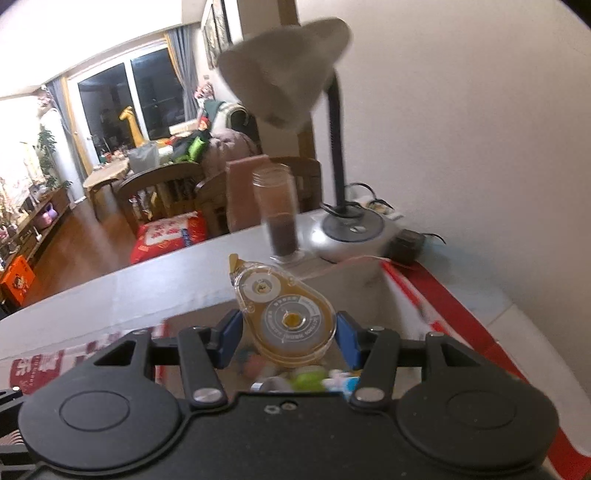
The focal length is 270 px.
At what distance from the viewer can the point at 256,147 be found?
5.908ft

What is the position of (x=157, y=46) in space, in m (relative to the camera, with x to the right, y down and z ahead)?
(-2.126, -3.306, 3.096)

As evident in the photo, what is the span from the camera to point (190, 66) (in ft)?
11.341

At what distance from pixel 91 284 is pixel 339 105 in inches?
25.83

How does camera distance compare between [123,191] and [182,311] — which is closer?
[182,311]

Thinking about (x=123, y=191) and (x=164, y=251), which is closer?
(x=164, y=251)

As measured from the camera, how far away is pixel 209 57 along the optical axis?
2934mm

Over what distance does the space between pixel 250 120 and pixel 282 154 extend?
0.364 metres

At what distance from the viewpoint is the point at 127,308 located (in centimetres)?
46.2

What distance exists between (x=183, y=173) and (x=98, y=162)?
3.797m

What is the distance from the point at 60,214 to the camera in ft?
9.697

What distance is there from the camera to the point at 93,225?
8.853ft

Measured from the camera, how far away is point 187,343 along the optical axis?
8.2 cm

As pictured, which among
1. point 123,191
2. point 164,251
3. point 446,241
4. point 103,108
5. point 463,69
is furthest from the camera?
point 103,108

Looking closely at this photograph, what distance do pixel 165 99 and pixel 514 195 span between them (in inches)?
187.82

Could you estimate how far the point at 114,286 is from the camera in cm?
52.1

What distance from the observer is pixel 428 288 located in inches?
15.78

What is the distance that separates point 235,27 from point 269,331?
2.186 metres

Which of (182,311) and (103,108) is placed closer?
(182,311)

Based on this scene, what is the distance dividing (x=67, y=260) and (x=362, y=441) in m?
3.154

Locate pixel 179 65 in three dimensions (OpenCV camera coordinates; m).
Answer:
(-1.755, -2.976, 3.367)

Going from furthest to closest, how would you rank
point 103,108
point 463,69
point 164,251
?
point 103,108, point 164,251, point 463,69

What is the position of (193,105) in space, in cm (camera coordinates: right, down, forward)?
(-159.2, -243.2, 389.7)
